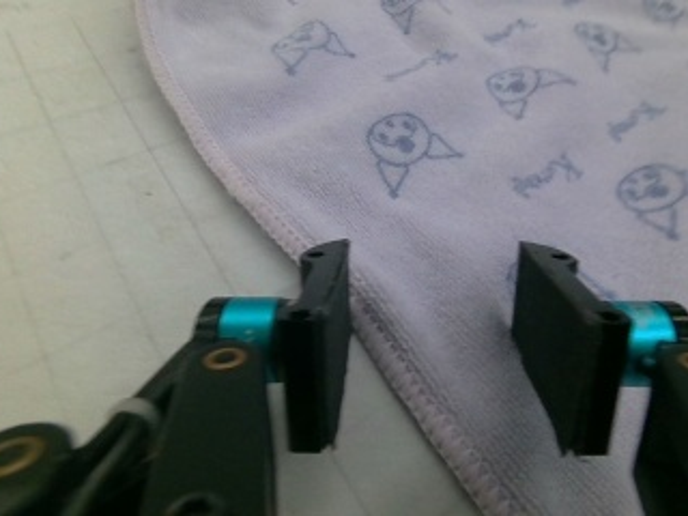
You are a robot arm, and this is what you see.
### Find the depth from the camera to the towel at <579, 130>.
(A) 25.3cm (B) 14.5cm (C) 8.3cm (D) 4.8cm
(B)

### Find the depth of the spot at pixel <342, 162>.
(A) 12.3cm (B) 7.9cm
(A)

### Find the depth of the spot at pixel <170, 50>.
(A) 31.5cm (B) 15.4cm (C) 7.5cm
(B)

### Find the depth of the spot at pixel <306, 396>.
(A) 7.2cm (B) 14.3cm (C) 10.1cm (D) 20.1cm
(A)

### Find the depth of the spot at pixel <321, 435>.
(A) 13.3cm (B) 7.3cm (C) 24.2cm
(B)

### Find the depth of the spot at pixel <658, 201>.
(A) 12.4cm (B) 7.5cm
(A)

